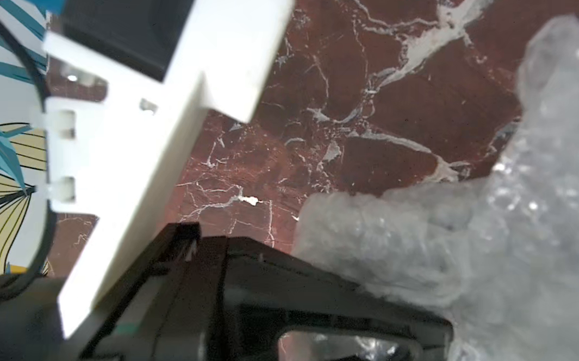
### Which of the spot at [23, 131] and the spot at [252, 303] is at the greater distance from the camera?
The spot at [23, 131]

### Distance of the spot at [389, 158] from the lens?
21.2 centimeters

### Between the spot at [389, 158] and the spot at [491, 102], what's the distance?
5.8 centimeters

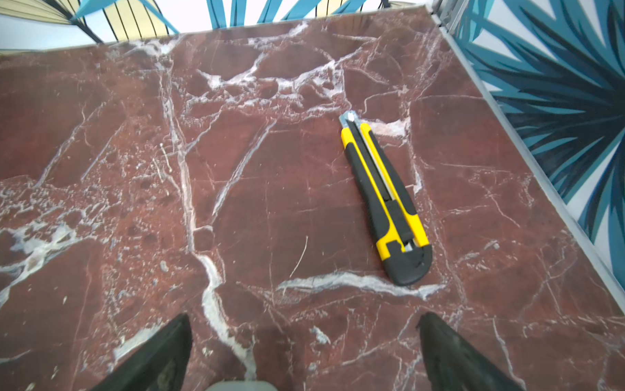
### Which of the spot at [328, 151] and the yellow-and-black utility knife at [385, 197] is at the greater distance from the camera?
The spot at [328, 151]

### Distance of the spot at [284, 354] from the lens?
16.4 centimeters

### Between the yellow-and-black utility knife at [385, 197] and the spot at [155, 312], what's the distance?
20.0 centimeters

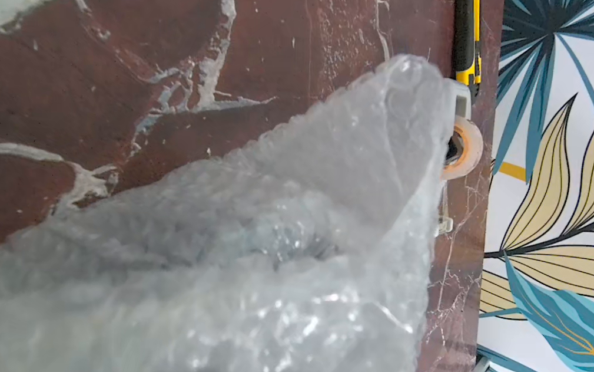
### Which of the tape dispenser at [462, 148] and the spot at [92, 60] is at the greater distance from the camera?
The tape dispenser at [462, 148]

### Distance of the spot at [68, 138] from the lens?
14.0 centimeters

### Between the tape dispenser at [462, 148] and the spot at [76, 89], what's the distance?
26.6 centimeters

